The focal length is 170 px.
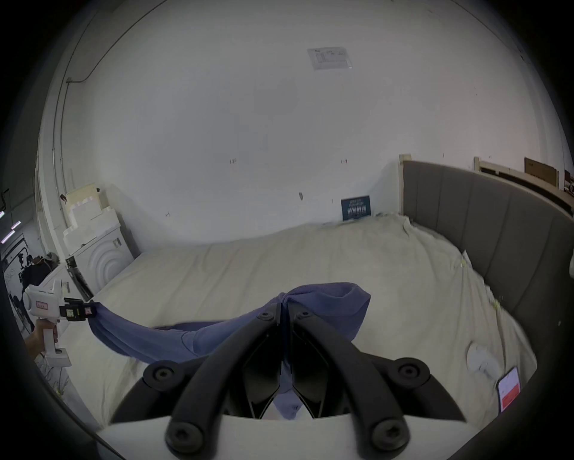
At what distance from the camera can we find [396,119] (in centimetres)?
70.0

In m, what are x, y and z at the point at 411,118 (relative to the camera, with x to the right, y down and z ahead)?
(0.729, -0.660, 0.676)

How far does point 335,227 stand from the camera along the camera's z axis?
869mm

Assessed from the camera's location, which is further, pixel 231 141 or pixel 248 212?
pixel 248 212

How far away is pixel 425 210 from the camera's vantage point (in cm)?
58.0

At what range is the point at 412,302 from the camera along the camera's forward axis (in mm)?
329

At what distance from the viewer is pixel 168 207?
1.04 meters

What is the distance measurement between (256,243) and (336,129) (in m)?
0.75

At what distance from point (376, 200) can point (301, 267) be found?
0.65m

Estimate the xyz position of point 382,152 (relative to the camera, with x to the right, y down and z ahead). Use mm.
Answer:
(535, -435, 796)

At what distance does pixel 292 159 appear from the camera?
865 millimetres

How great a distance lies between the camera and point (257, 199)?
3.188 feet

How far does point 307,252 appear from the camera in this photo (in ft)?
2.29

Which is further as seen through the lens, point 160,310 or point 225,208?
point 225,208

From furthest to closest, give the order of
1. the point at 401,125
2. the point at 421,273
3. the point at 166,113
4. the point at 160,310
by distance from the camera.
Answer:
the point at 166,113, the point at 401,125, the point at 160,310, the point at 421,273

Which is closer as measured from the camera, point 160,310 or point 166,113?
point 160,310

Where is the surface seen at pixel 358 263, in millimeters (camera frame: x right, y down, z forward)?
(243, 113, 541)

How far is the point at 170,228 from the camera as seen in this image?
111.1cm

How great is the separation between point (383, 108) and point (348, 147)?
0.33 metres

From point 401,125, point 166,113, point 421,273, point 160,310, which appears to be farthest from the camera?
point 166,113

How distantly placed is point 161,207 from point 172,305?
861mm

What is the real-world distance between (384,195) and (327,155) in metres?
0.41

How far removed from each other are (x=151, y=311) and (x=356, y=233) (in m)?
0.96
